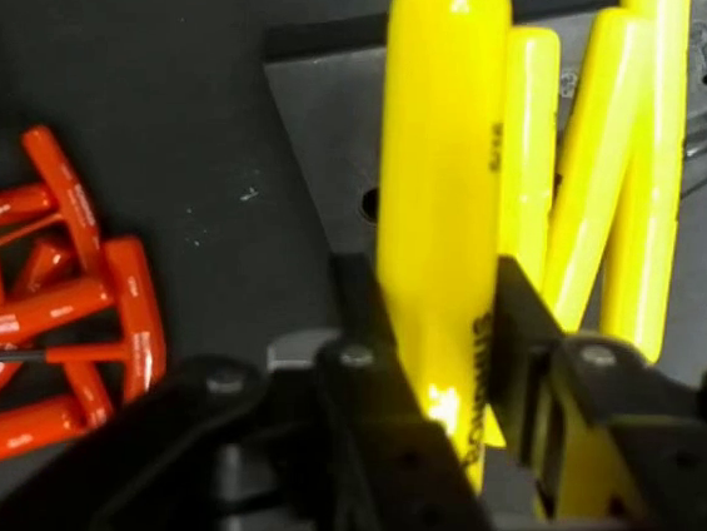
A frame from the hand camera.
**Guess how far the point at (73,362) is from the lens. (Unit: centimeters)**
40.3cm.

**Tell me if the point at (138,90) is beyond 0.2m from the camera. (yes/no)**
Yes.

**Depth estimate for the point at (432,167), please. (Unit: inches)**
5.8in.

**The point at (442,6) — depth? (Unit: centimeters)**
14.2cm.

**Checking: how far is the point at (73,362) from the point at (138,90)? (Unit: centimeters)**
12.5cm.

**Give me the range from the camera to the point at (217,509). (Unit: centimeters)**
12.1cm.

